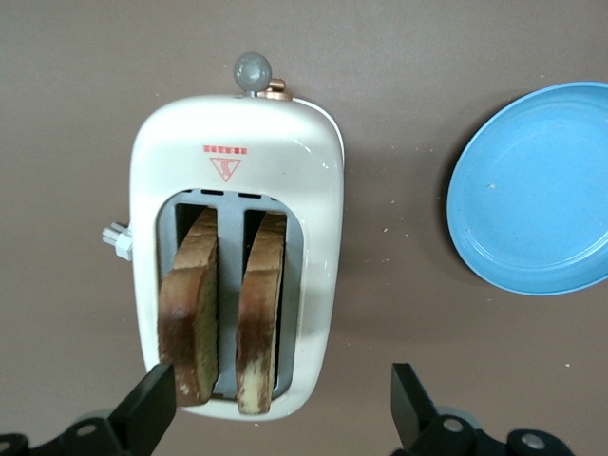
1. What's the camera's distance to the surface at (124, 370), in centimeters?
45.7 cm.
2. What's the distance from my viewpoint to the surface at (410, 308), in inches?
16.0 in.
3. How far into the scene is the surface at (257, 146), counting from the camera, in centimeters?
19.9 cm.
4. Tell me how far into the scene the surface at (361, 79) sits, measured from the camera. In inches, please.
13.2 in.
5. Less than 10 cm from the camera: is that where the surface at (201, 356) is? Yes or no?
No.
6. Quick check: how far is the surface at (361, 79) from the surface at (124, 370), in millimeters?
435 mm.
